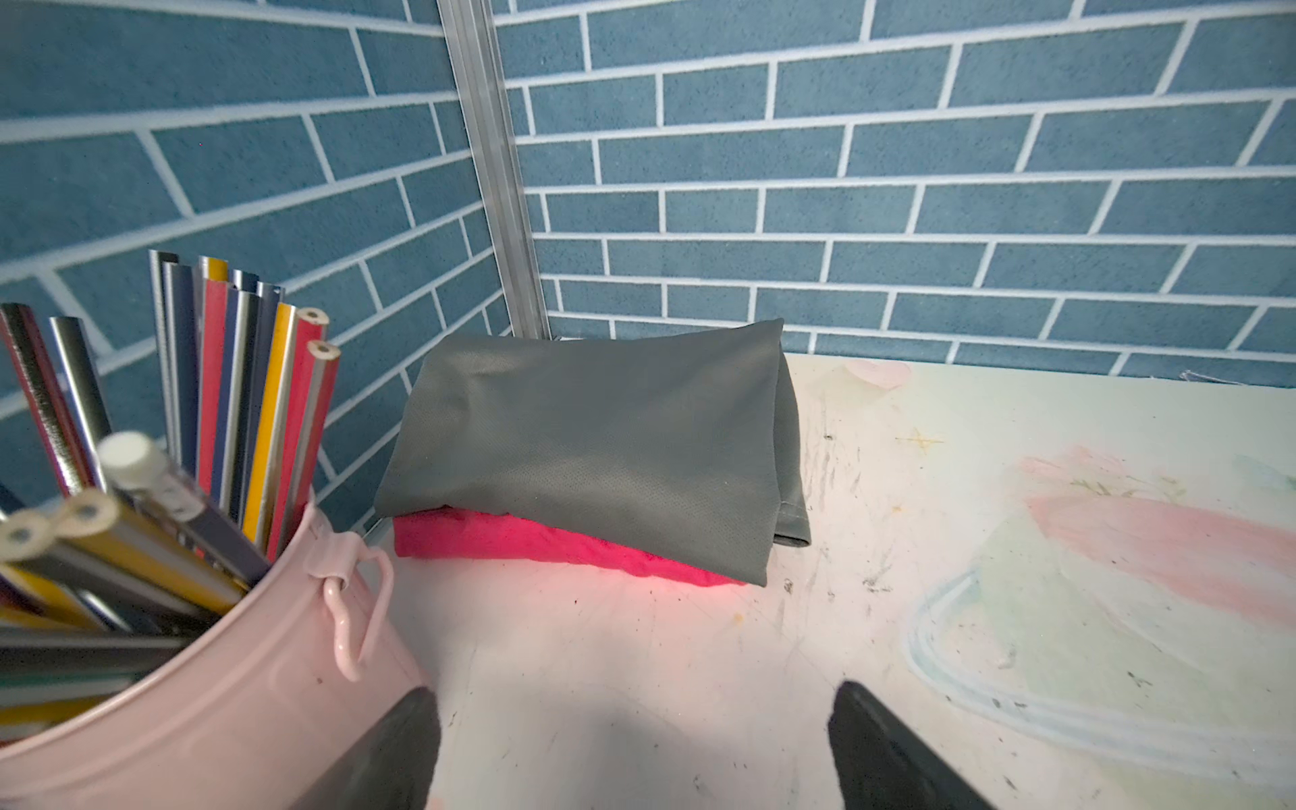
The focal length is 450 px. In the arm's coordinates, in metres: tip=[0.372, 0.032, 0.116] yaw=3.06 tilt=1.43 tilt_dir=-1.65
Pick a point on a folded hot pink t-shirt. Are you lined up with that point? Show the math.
Folded hot pink t-shirt: at (534, 544)
Going straight down, the gripper lands: below the image
Gap right in the image ≈ -0.055 m
Gap up in the image ≈ 0.129 m
Image right, in the arm's axes = (cos(yaw), sin(yaw)) = (cos(3.06), sin(3.06)) = (-0.997, 0.082)
Image up, in the arm's axes = (-sin(yaw), cos(yaw)) = (-0.082, -0.997)
Move = gap right * image right + gap up * image up = -0.055 * (-0.997, 0.082) + 0.129 * (-0.082, -0.997) = (0.044, -0.133) m
Target = tip + move = (0.372, 0.032) + (0.044, -0.133) = (0.416, -0.101) m
Distance to move = sqrt(0.044^2 + (-0.133)^2) = 0.140 m
Lined up (within 0.02 m)? 0.140 >= 0.02, so no
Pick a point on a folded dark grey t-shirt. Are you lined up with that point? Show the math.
Folded dark grey t-shirt: at (596, 449)
Going straight down, the gripper lands: below the image
Gap right in the image ≈ -0.018 m
Gap up in the image ≈ 0.150 m
Image right, in the arm's axes = (cos(yaw), sin(yaw)) = (cos(3.06), sin(3.06)) = (-0.997, 0.082)
Image up, in the arm's axes = (-sin(yaw), cos(yaw)) = (-0.082, -0.997)
Move = gap right * image right + gap up * image up = -0.018 * (-0.997, 0.082) + 0.150 * (-0.082, -0.997) = (0.006, -0.151) m
Target = tip + move = (0.372, 0.032) + (0.006, -0.151) = (0.378, -0.119) m
Distance to move = sqrt(0.006^2 + (-0.151)^2) = 0.151 m
Lined up (within 0.02 m)? 0.151 >= 0.02, so no
